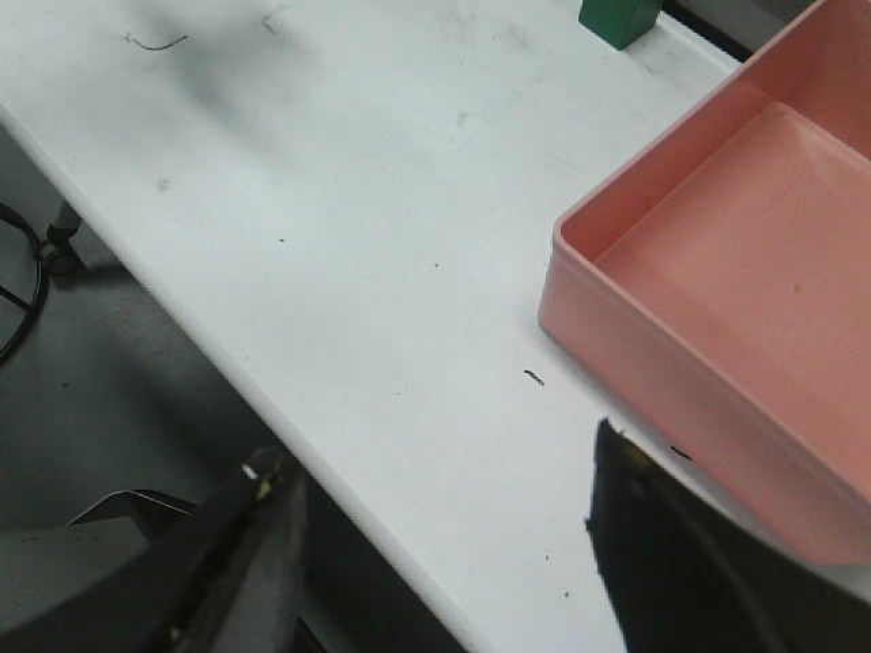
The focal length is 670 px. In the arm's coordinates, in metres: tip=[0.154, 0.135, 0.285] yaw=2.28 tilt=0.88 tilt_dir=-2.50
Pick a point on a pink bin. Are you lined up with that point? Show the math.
Pink bin: at (709, 286)
Spot straight below the gripper: (405, 631)
Error right in the picture: about 0.206 m
Error up in the picture: about 0.212 m
Picture right, in the arm's axes = (cos(yaw), sin(yaw)) = (cos(2.28), sin(2.28)) = (-0.651, 0.759)
Picture up, in the arm's axes = (-sin(yaw), cos(yaw)) = (-0.759, -0.651)
Move = error right * picture right + error up * picture up = 0.206 * (-0.651, 0.759) + 0.212 * (-0.759, -0.651) = (-0.295, 0.018) m
New position = tip + move = (0.154, 0.135) + (-0.295, 0.018) = (-0.141, 0.153) m
Length of the move = sqrt((-0.295)^2 + 0.018^2) = 0.296 m
Lined up (within 0.02 m)? 0.296 >= 0.02, so no
